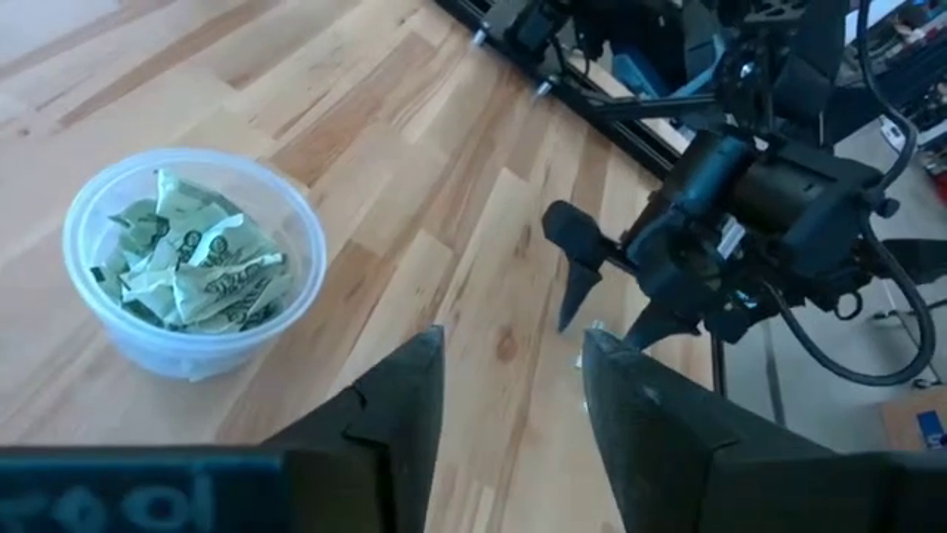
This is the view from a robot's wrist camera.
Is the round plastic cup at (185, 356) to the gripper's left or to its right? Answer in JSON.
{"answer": "left"}
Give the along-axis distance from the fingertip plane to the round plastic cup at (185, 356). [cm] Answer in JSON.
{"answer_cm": 9.0}
